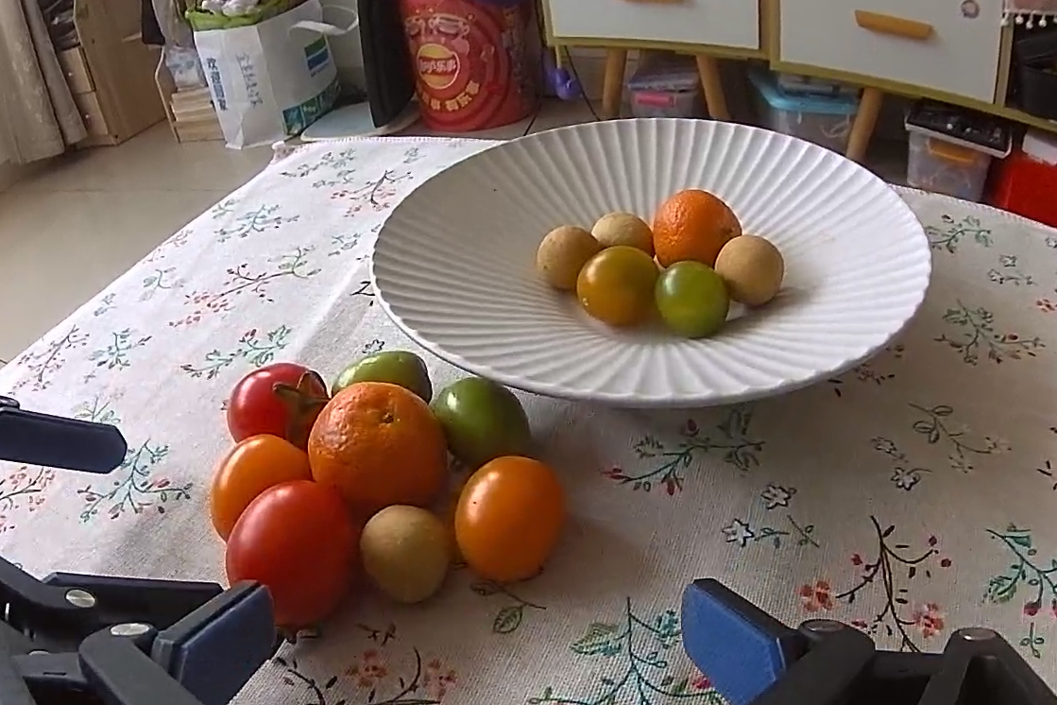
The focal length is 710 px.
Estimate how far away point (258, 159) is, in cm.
141.3
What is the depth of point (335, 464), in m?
0.192
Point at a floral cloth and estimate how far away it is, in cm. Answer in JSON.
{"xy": [1031, 467], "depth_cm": 17.9}
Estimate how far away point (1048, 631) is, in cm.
14.0
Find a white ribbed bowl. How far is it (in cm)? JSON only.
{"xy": [453, 253], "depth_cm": 26.7}
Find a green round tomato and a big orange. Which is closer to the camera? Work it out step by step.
Green round tomato: at (690, 292), depth ~ 22.5 cm
Big orange: at (380, 445), depth ~ 19.1 cm
Comparison: 19.1 < 22.5
Answer: big orange
